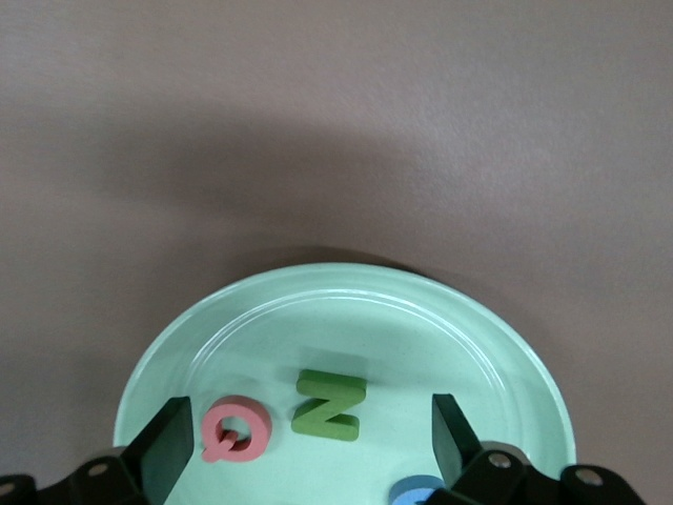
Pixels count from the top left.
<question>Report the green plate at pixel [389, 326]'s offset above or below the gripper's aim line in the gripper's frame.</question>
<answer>up 1.0 in</answer>
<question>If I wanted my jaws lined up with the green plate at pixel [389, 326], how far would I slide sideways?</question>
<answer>right 1.3 in</answer>
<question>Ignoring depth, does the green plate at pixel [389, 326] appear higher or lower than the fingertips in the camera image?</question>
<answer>higher</answer>
